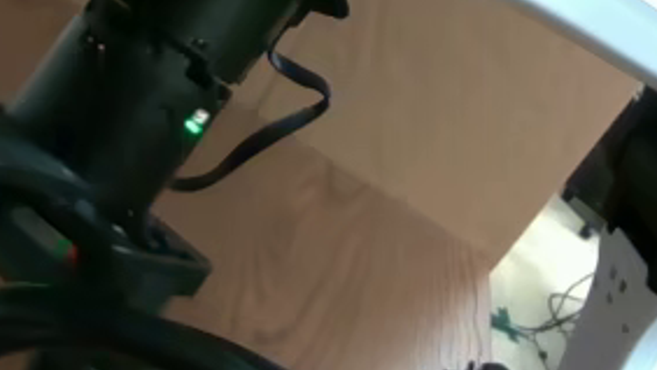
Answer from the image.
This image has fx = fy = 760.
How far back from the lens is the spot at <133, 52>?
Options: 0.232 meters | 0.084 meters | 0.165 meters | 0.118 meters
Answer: 0.232 meters
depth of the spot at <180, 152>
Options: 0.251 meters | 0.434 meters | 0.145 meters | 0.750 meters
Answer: 0.251 meters
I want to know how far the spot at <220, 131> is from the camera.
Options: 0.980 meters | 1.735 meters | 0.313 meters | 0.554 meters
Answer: 0.980 meters
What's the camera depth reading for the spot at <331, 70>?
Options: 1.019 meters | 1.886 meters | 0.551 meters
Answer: 1.019 meters
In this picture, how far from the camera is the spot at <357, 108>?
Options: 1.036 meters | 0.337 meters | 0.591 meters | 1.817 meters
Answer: 1.036 meters
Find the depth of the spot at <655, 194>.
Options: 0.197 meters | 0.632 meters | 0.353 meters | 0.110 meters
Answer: 0.353 meters
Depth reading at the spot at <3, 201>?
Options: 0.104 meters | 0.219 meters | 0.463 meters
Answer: 0.219 meters
